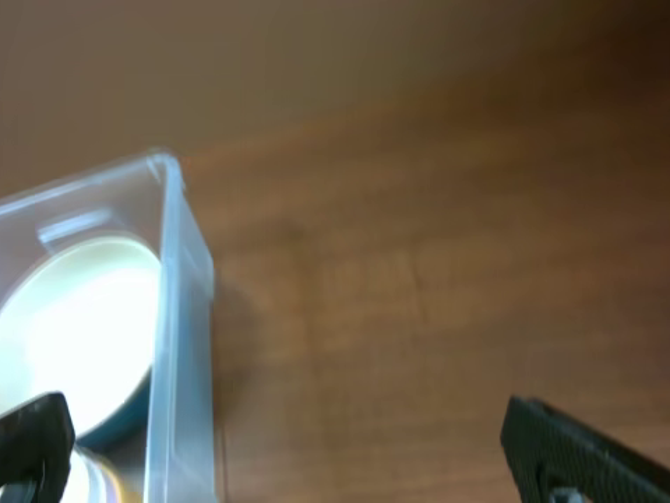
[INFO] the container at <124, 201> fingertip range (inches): 16.9
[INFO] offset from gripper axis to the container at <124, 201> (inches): 7.3 to the left and 3.1 down
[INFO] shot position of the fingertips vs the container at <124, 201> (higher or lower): lower
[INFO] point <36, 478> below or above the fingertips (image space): below
